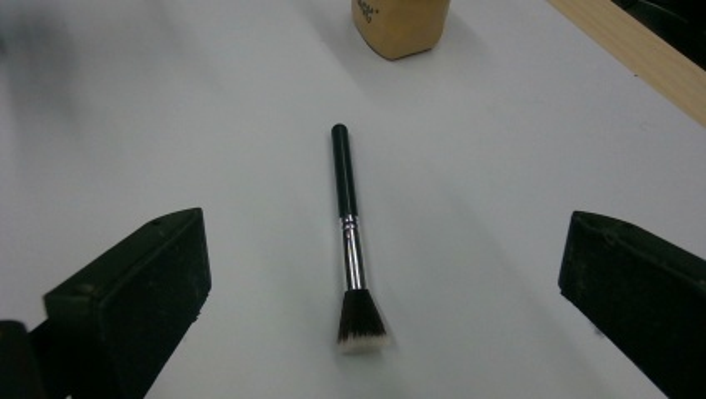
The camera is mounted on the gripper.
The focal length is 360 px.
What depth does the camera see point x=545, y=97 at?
about 11.2 inches
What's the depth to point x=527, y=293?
about 8.2 inches
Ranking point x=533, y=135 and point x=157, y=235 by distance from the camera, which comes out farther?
point x=533, y=135
